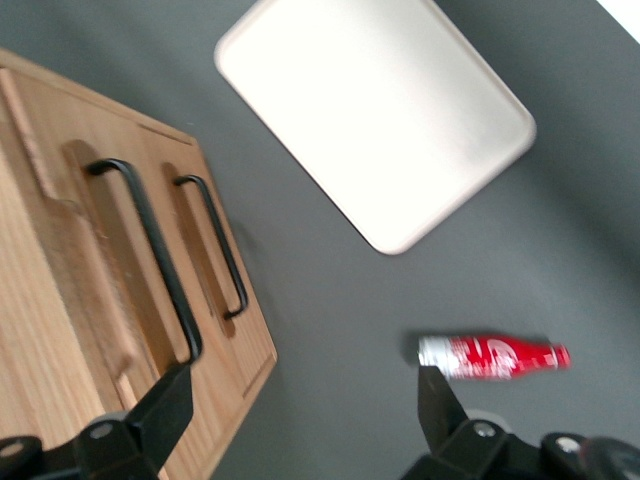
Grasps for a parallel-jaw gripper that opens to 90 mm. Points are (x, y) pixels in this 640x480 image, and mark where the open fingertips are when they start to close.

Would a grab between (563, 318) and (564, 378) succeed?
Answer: No

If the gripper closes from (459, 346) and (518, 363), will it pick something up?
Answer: No

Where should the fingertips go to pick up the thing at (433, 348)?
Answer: [[483, 326], [485, 381]]

